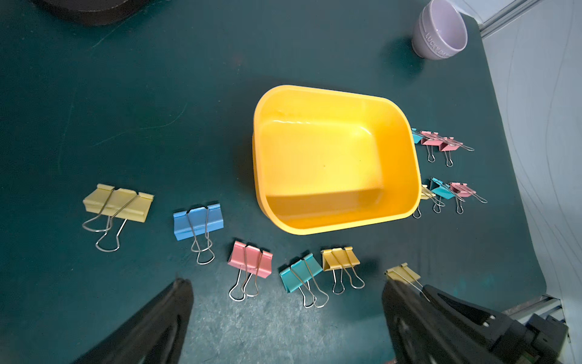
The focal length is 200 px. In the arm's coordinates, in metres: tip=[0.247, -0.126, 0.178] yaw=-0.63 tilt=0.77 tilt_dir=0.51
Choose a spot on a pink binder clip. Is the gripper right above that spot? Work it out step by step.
Pink binder clip: pixel (249, 259)
Spot straight below the gripper: (238, 250)
Error right in the image ≈ 0.014 m
Error up in the image ≈ -0.011 m
Image right, in the arm's axes = (cos(yaw), sin(yaw)) = (cos(-0.63), sin(-0.63)) = (0.808, -0.589)
Image up, in the arm's axes = (-sin(yaw), cos(yaw)) = (0.589, 0.808)
Move = error right × image right + error up × image up = 0.014 × (0.808, -0.589) + (-0.011) × (0.589, 0.808) = (0.005, -0.017) m
Goal = tip + move = (0.247, -0.126) + (0.005, -0.017) = (0.252, -0.143) m
Length of the move = √(0.005² + (-0.017)²) = 0.018 m
Lined up (within 0.02 m)? 0.018 < 0.02, so yes
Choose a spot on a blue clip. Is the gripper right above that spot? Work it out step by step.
Blue clip: pixel (185, 226)
Spot straight below the gripper: (238, 250)
Error right in the image ≈ -0.059 m
Error up in the image ≈ 0.026 m
Image right, in the arm's axes = (cos(yaw), sin(yaw)) = (cos(-0.63), sin(-0.63)) = (0.808, -0.589)
Image up, in the arm's axes = (-sin(yaw), cos(yaw)) = (0.589, 0.808)
Move = error right × image right + error up × image up = -0.059 × (0.808, -0.589) + 0.026 × (0.589, 0.808) = (-0.032, 0.056) m
Goal = tip + move = (0.247, -0.126) + (-0.032, 0.056) = (0.215, -0.070) m
Length of the move = √((-0.032)² + 0.056²) = 0.064 m
Lined up (within 0.02 m)? 0.064 ≥ 0.02, so no
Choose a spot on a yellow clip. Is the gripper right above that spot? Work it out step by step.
Yellow clip: pixel (136, 210)
Spot straight below the gripper: (238, 250)
Error right in the image ≈ -0.105 m
Error up in the image ≈ 0.042 m
Image right, in the arm's axes = (cos(yaw), sin(yaw)) = (cos(-0.63), sin(-0.63)) = (0.808, -0.589)
Image up, in the arm's axes = (-sin(yaw), cos(yaw)) = (0.589, 0.808)
Move = error right × image right + error up × image up = -0.105 × (0.808, -0.589) + 0.042 × (0.589, 0.808) = (-0.060, 0.096) m
Goal = tip + move = (0.247, -0.126) + (-0.060, 0.096) = (0.187, -0.030) m
Length of the move = √((-0.060)² + 0.096²) = 0.113 m
Lined up (within 0.02 m)? 0.113 ≥ 0.02, so no
